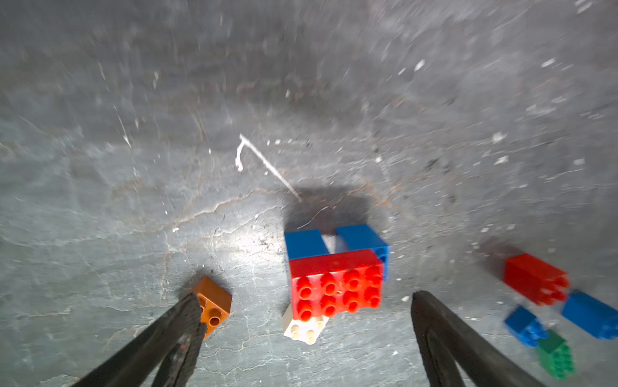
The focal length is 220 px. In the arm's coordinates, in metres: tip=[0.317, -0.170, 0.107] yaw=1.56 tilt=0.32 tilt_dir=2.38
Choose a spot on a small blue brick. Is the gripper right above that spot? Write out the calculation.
Small blue brick: pixel (305, 245)
Going straight down, the gripper lands at: (283, 222)
Gap right in the picture ≈ 0.015 m
Gap up in the picture ≈ -0.011 m
Picture right, in the arm's axes = (cos(yaw), sin(yaw)) = (cos(1.56), sin(1.56)) = (0.011, 1.000)
Picture up, in the arm's axes = (-sin(yaw), cos(yaw)) = (-1.000, 0.011)
Move = gap right · picture right + gap up · picture up = 0.015 · (0.011, 1.000) + (-0.011) · (-1.000, 0.011) = (0.011, 0.015) m
Goal = tip + move = (0.317, -0.170) + (0.011, 0.015) = (0.328, -0.155) m
Distance to move = √(0.011² + 0.015²) = 0.019 m
Lined up (within 0.02 m)? 0.019 < 0.02, so yes
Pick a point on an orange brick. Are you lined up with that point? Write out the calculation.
Orange brick: pixel (215, 299)
Going straight down, the gripper lands at: (283, 222)
Gap right in the picture ≈ -0.057 m
Gap up in the picture ≈ -0.052 m
Picture right, in the arm's axes = (cos(yaw), sin(yaw)) = (cos(1.56), sin(1.56)) = (0.011, 1.000)
Picture up, in the arm's axes = (-sin(yaw), cos(yaw)) = (-1.000, 0.011)
Move = gap right · picture right + gap up · picture up = -0.057 · (0.011, 1.000) + (-0.052) · (-1.000, 0.011) = (0.051, -0.058) m
Goal = tip + move = (0.317, -0.170) + (0.051, -0.058) = (0.368, -0.228) m
Distance to move = √(0.051² + (-0.058)²) = 0.077 m
Lined up (within 0.02 m)? 0.077 ≥ 0.02, so no
